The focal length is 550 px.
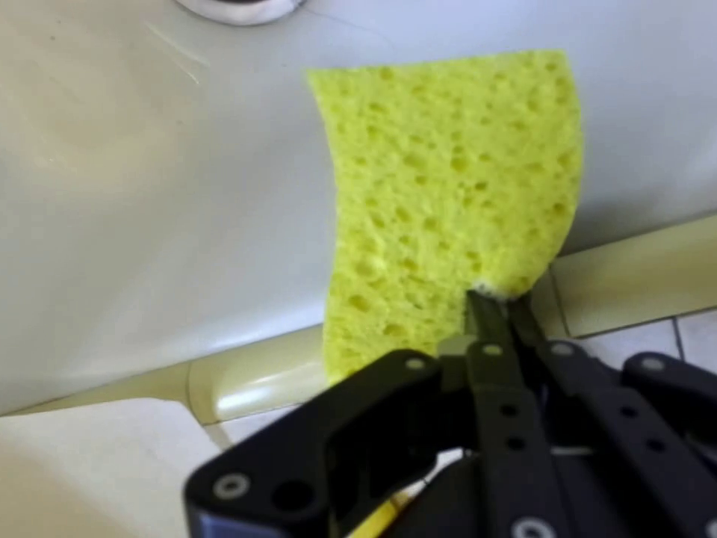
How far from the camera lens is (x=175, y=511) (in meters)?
0.079

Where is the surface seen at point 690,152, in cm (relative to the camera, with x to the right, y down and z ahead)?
(18.0, -6.3, 28.6)

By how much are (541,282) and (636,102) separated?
0.162m

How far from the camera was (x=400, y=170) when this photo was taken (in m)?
0.150

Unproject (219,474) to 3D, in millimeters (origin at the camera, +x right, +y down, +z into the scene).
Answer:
(-22, 33, 89)

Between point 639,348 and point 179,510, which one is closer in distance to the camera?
point 179,510

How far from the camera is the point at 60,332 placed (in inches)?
16.26

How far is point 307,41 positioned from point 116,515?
10.43 inches

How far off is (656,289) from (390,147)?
0.093 m

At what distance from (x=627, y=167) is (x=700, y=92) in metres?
0.050

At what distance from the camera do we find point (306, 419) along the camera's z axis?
0.102 m

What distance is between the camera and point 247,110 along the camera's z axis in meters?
0.333

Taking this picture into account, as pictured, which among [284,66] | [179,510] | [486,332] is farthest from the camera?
[284,66]

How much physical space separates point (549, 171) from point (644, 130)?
180 millimetres

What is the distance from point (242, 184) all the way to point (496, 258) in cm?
23.0

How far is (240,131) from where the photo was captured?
0.338 meters

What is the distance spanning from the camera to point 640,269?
16.5 centimetres

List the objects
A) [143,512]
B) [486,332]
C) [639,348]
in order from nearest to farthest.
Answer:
[486,332] → [639,348] → [143,512]

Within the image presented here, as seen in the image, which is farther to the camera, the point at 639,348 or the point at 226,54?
the point at 226,54

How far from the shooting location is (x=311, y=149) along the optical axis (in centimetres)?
32.5

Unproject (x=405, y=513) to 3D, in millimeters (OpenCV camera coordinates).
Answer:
(7, 37, 83)

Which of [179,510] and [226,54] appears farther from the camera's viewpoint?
[226,54]

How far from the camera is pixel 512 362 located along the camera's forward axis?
0.120m
